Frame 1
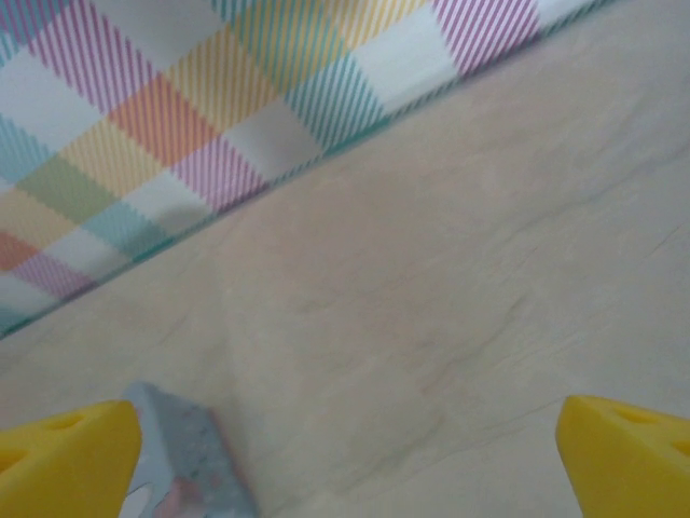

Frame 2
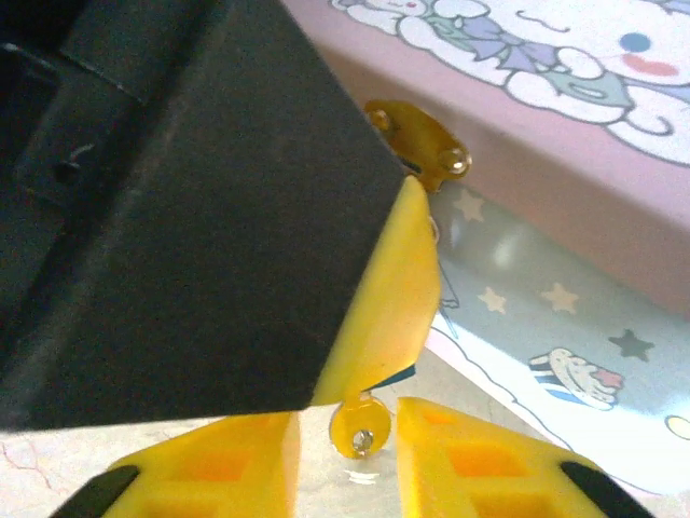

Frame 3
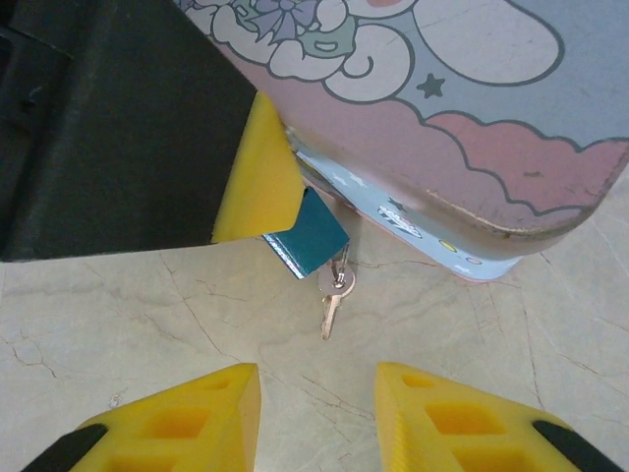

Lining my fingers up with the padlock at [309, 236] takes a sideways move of 2 millimeters to the left.
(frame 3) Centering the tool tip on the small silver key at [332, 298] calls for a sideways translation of 7 millimeters to the right.
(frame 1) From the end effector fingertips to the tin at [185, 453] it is 247 millimeters.
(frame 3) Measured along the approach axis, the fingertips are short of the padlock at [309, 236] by 52 millimeters.
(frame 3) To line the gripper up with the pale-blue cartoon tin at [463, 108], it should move 29 millimeters to the right and 62 millimeters up.
